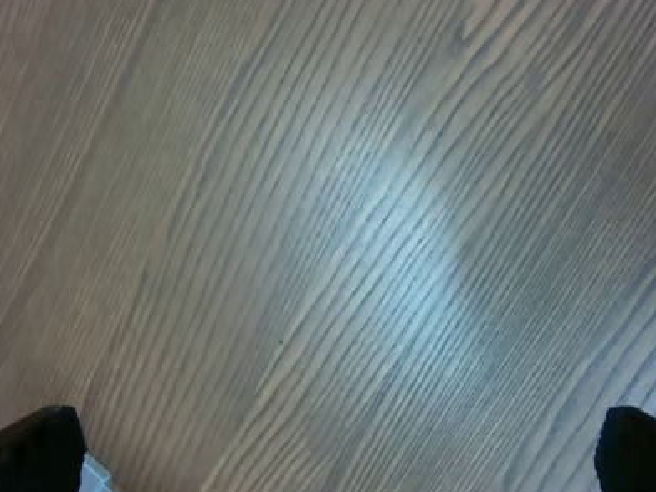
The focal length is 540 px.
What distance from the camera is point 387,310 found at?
0.351m

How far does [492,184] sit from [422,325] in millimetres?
98

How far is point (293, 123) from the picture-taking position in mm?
360

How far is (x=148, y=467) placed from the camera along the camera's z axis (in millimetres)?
416

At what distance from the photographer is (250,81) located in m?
0.367

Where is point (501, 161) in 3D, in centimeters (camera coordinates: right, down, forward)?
(10.4, -5.1, 32.4)

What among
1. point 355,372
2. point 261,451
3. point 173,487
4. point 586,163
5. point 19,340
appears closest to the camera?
point 586,163

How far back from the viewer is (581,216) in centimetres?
31.3

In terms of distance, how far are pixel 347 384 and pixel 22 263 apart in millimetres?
281

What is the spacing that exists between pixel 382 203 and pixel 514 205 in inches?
3.16

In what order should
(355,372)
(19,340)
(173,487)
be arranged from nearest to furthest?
1. (355,372)
2. (173,487)
3. (19,340)

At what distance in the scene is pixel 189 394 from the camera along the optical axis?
0.400 m

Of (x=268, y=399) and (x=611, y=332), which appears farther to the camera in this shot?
(x=268, y=399)

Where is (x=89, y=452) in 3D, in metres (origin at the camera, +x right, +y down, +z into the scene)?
(-0.189, 0.164, 0.432)

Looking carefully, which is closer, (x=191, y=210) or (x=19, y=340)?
(x=191, y=210)

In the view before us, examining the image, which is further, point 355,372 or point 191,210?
point 191,210

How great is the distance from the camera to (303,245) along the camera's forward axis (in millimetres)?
365

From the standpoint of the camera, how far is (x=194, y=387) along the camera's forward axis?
1.307 ft

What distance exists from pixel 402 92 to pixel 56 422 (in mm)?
292

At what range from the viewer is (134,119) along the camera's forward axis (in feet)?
1.302

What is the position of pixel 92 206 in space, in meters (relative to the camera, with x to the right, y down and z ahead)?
(-0.179, -0.030, 0.413)

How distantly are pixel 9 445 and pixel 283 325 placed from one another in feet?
0.974

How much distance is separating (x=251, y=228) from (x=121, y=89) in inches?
5.73
